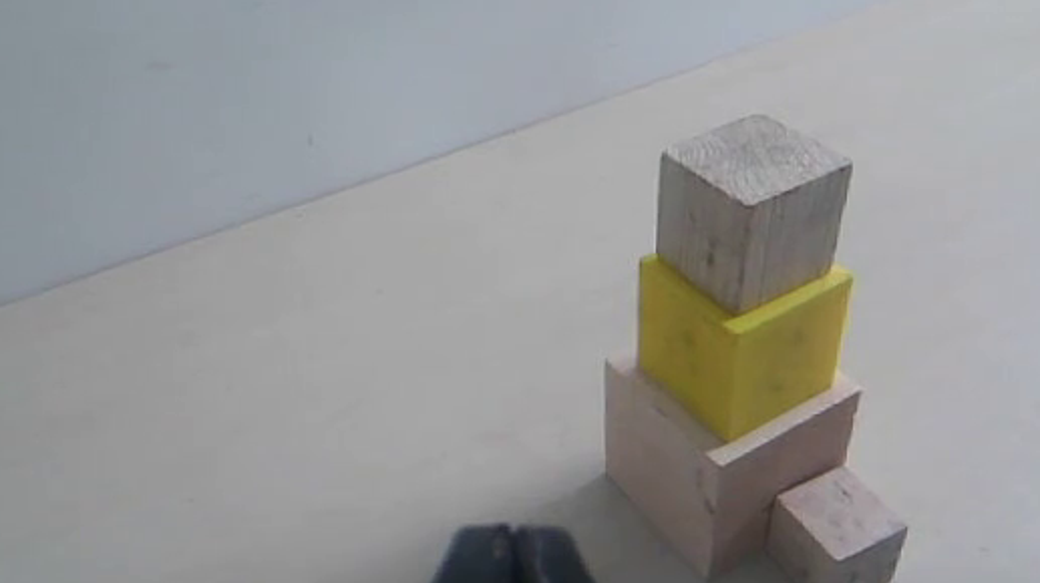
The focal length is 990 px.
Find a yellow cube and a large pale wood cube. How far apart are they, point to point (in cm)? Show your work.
Yellow cube: pixel (749, 366), depth: about 35.3 cm
Large pale wood cube: pixel (705, 491), depth: about 38.4 cm
Offset in the image plane: about 5.0 cm
Depth offset = 38.4 - 35.3 = 3.1 cm
Distance = sqrt(offset in the image plane^2 + depth offset^2) = sqrt(5.0^2 + 3.1^2) = 5.9 cm
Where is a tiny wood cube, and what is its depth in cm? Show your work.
Pixel: (833, 537)
Edges: (791, 576), (877, 501)
Size in the image = sqrt((877 - 791)^2 + (576 - 501)^2) = 114 px
Actual size: about 4.7 cm
Depth = focal length * actual size / size in the image = 990 * 4.7 / 114 = 40.8 cm
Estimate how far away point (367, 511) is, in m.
0.454
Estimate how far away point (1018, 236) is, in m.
0.581
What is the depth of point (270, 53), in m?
0.571
